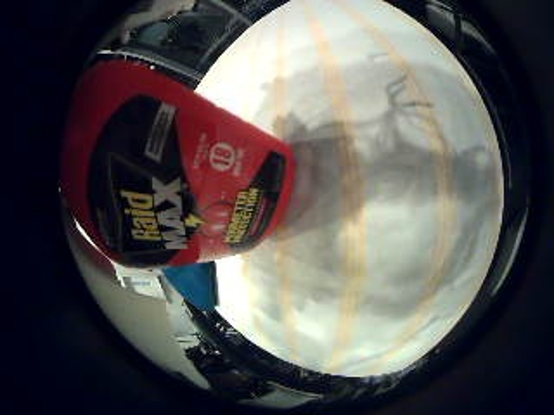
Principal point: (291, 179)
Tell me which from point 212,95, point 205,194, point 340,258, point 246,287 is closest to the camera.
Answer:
point 205,194

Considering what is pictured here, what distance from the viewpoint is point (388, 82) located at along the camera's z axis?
0.081 meters

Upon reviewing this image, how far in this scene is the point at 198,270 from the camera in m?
0.155

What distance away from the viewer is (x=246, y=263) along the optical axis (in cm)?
13.3

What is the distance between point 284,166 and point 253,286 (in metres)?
0.153

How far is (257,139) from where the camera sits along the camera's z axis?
0.076 m

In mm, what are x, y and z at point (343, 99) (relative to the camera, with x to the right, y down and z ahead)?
(43, -65, 102)

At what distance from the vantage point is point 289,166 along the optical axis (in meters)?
0.109

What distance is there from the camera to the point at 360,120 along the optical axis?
0.303 feet

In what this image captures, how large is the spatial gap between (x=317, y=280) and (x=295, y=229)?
0.166 ft

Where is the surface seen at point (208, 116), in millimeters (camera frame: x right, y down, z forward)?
(-38, -25, 47)

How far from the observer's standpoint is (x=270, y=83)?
159 millimetres

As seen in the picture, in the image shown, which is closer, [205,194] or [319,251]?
[205,194]

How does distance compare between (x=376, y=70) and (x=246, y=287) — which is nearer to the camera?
(x=376, y=70)

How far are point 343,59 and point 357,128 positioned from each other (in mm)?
89

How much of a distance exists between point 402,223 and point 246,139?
0.365 ft

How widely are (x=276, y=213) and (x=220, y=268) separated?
0.174 metres

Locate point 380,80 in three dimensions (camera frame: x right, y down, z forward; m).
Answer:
(0.075, -0.082, 0.085)

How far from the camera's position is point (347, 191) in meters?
0.091

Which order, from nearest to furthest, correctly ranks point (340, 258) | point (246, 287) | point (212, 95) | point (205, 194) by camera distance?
1. point (205, 194)
2. point (340, 258)
3. point (246, 287)
4. point (212, 95)

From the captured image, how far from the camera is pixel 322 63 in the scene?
0.120 m

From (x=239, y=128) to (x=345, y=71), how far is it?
0.118 m

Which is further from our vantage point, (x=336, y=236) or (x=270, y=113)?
(x=270, y=113)
